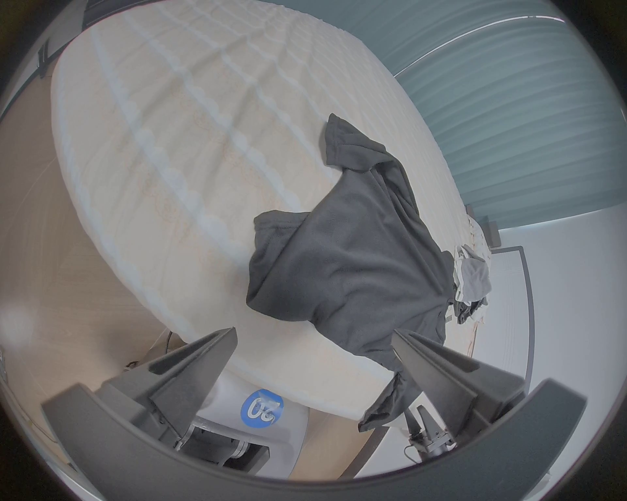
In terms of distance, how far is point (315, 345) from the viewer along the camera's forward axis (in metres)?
0.16

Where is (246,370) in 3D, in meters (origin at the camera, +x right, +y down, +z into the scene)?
(-0.059, 0.108, 0.126)

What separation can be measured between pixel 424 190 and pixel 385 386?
499 millimetres

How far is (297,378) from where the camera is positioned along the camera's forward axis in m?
0.15

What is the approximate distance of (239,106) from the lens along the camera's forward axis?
0.14 meters

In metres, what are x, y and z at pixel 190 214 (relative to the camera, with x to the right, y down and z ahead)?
(-0.097, -0.028, 0.115)

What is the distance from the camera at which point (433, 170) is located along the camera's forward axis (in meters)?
0.57

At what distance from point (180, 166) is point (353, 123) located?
0.29 m

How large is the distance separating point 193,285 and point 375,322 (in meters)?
0.21

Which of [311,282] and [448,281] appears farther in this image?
[448,281]

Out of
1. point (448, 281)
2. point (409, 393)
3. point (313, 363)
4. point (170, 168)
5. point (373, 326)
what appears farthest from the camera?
point (448, 281)

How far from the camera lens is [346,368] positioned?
181 millimetres

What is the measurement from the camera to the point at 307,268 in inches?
6.29

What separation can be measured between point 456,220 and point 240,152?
95.4cm

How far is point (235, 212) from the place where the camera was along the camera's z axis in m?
0.14

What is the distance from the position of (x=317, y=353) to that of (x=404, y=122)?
731 mm

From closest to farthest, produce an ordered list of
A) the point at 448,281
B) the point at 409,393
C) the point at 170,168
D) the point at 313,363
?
the point at 170,168, the point at 313,363, the point at 409,393, the point at 448,281

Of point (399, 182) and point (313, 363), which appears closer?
point (313, 363)

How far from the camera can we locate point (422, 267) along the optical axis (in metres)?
0.32

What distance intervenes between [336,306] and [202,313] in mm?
129

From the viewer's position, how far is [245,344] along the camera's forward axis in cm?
12.8

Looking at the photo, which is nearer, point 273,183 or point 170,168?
point 170,168

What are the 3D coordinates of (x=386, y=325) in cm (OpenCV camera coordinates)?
(10.8, 11.0, 22.5)
